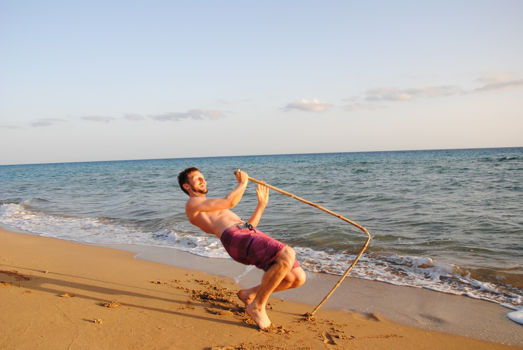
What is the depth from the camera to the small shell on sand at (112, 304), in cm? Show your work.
Opposite edges: (100, 304), (121, 304)
Physical size across the line of sight ≈ 21.3 cm
Size in pixels = 121 - 100 = 21 px
Focal length ≈ 350 px
Depth = focal length × physical size / size in pixels = 350 × 21.3 / 21 = 355.0 cm
